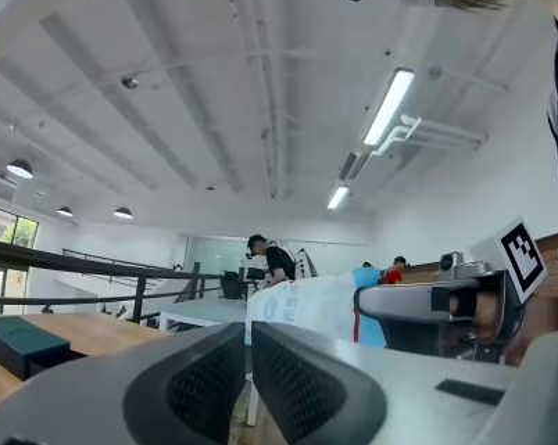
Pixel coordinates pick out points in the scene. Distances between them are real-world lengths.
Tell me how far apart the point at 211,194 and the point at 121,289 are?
455.7cm

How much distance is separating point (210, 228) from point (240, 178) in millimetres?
1775

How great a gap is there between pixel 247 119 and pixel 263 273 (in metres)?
2.706

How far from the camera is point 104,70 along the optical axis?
7.177 feet

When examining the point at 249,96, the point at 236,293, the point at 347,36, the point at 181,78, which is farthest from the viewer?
the point at 236,293

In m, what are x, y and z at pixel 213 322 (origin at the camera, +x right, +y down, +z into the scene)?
(-0.446, 0.708, 1.354)

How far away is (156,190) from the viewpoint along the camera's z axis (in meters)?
6.236

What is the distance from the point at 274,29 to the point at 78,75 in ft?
10.764

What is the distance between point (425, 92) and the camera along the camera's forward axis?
7.746 ft

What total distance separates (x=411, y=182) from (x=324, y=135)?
239.1 cm

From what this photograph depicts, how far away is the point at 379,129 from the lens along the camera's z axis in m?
2.488

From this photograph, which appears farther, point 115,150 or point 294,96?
point 115,150

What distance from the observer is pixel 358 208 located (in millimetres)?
6461

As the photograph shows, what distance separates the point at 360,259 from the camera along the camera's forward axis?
5.996 meters

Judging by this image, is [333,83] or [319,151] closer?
[333,83]

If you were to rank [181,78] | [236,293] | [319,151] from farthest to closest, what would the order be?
1. [319,151]
2. [236,293]
3. [181,78]

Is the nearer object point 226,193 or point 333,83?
point 333,83

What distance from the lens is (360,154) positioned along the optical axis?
3014 millimetres

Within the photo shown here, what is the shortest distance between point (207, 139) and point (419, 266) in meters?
4.922

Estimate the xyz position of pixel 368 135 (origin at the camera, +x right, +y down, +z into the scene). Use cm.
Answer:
(120.5, -114.1, 262.3)

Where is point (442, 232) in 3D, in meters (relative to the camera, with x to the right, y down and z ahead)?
(2.963, 0.186, 3.438)

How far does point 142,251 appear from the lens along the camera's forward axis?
569.2 centimetres

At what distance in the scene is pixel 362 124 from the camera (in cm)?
329.6
